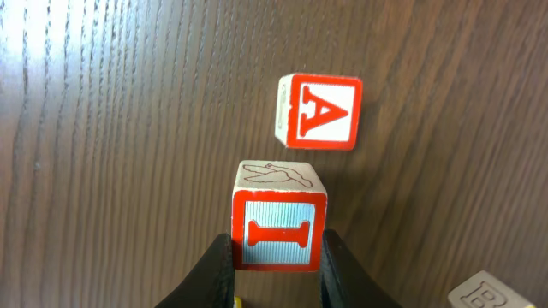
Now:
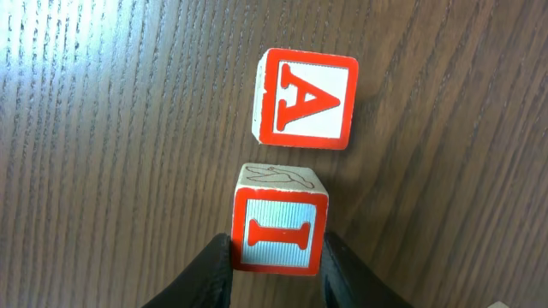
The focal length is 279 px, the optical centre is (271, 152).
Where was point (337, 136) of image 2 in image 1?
[346, 139]
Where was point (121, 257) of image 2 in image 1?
[170, 241]
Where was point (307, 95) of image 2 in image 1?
[323, 109]
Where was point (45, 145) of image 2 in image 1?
[109, 151]
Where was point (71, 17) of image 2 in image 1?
[128, 48]
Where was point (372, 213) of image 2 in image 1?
[374, 200]
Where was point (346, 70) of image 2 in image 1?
[353, 88]
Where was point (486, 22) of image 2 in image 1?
[468, 37]
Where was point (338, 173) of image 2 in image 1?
[346, 167]
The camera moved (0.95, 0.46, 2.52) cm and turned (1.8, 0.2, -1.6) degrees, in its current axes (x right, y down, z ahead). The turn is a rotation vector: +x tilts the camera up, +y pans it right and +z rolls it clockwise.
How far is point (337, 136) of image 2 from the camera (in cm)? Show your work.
Same point in image 1: (346, 139)
Lens distortion: small
With the camera's turn undone = (346, 139) rotated by (-1.8, -0.2, 1.6) degrees = (345, 150)
Disparity in y = 150 − 136 = 14 px
Pixels from centre = 150 − 152 = -2 px
Depth = (focal length × move down − pixels from centre × move ahead) / disparity = (279 × 0.46 − (-2) × 2.52) / 14 = (128.34 − (-5.04)) / 14 = 133.38 / 14 = 9.5 cm
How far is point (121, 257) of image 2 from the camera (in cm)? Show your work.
Same point in image 1: (170, 241)
Lens distortion: small
With the camera's turn undone = (170, 241) rotated by (-1.8, -0.2, 1.6) degrees = (165, 248)
Disparity in x = 165 − 121 = 44 px
Pixels from centre = 165 − 271 = -106 px
Depth = (focal length × move right − pixels from centre × move ahead) / disparity = (279 × 0.95 − (-106) × 2.52) / 44 = (265.05 − (-267.12)) / 44 = 532.17 / 44 = 12.1 cm
